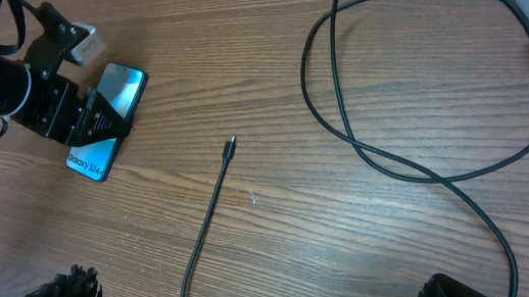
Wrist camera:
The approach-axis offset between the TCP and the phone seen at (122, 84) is 376 mm.
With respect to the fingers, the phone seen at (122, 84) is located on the left.
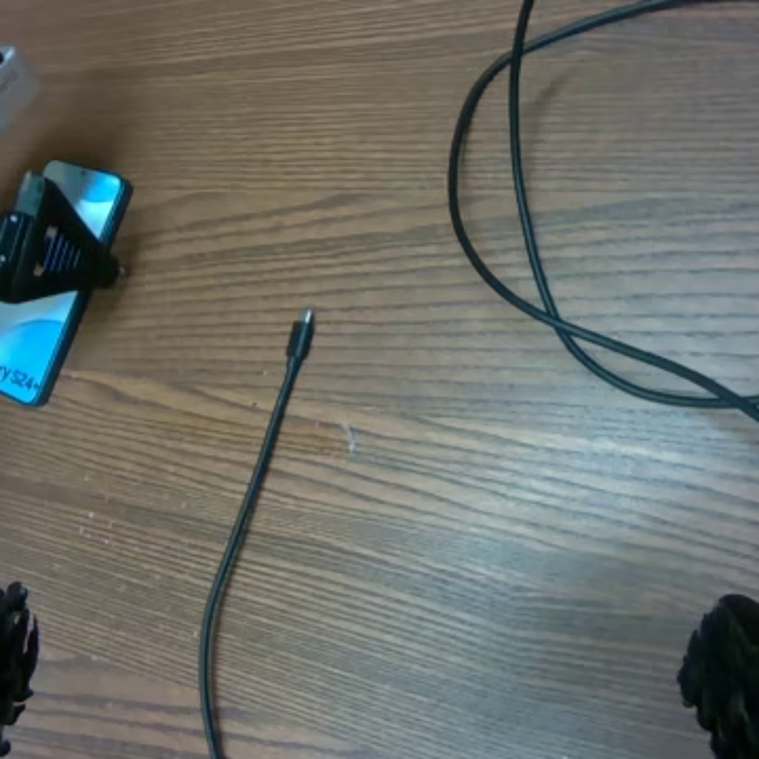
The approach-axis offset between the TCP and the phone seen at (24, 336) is 336 mm.
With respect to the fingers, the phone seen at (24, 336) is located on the left.
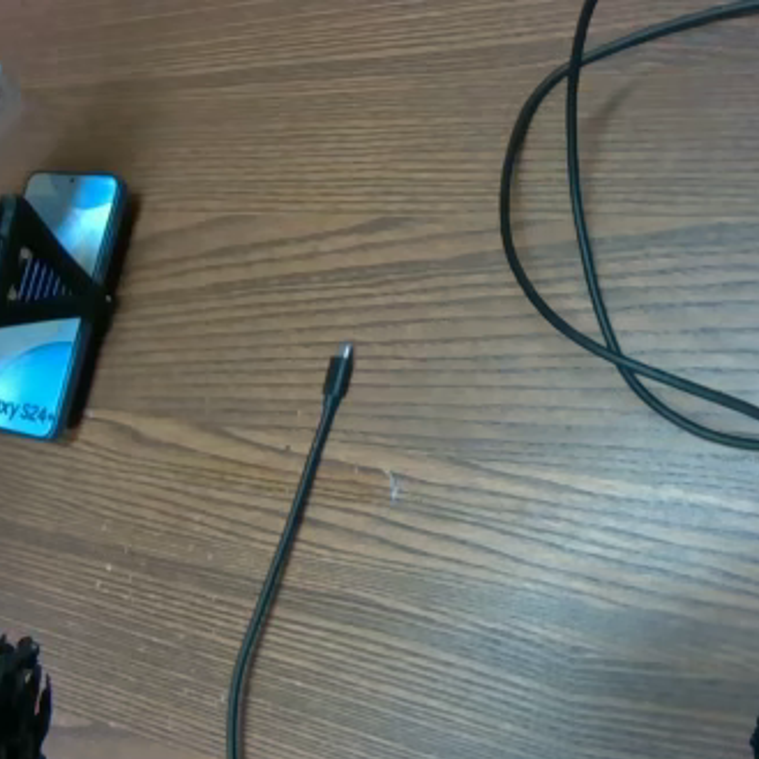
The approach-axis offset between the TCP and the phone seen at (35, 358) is 326 mm.
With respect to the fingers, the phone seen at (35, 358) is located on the left.
